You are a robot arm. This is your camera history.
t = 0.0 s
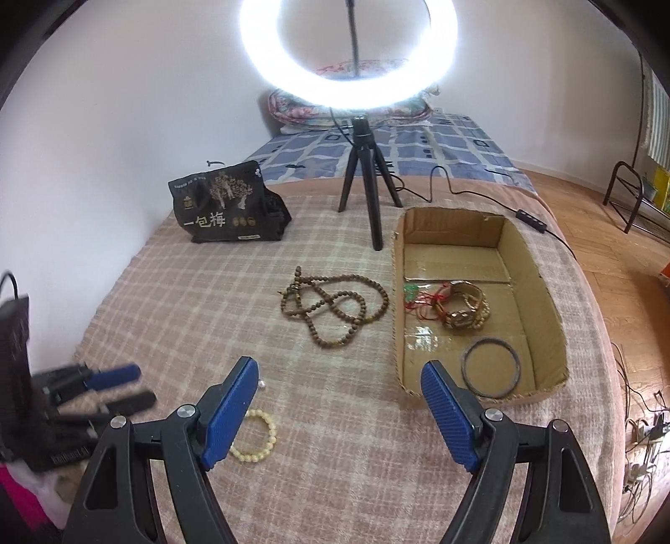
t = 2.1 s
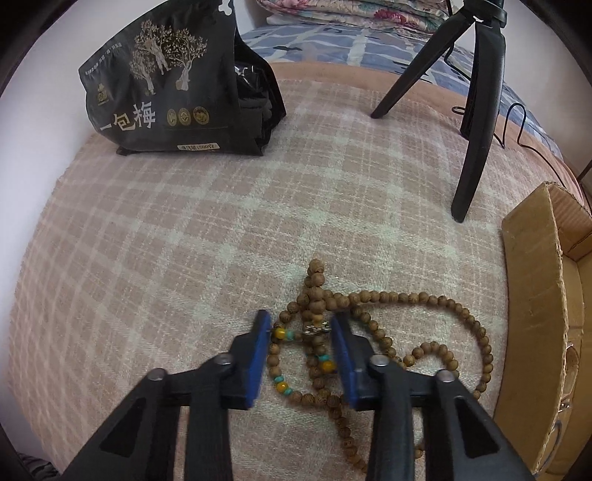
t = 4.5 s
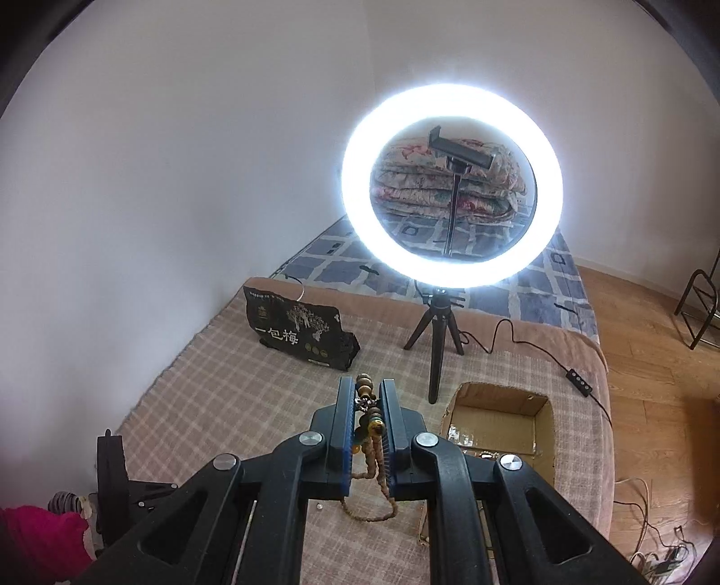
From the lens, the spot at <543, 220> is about 25.2 cm away.
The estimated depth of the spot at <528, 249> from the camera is 28.6 cm.
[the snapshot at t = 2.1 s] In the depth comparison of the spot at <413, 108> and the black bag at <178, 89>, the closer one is the black bag at <178, 89>.
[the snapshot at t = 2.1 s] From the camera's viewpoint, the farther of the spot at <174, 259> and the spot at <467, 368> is the spot at <174, 259>.
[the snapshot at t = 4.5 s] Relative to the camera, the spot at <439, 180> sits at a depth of 100.8 cm.
